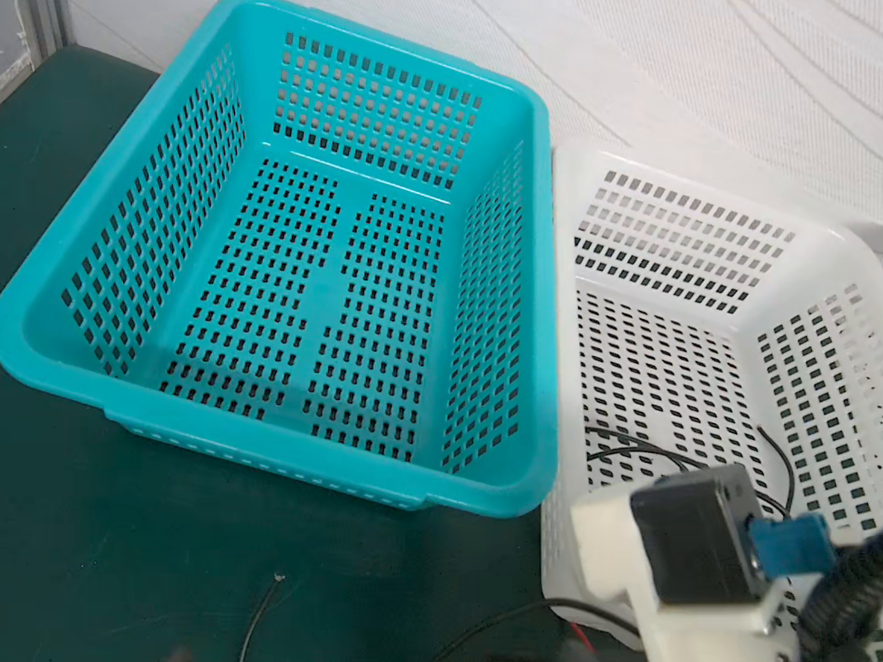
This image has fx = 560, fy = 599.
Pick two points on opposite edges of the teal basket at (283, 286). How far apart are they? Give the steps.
True size ~ 26.2 cm
Opposite edges: (83, 181), (554, 314)
Size in the image = sqrt((554 - 83)**2 + (314 - 181)**2) = 489 px
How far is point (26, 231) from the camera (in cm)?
39.8
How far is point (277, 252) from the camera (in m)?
0.441
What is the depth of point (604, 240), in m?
0.471
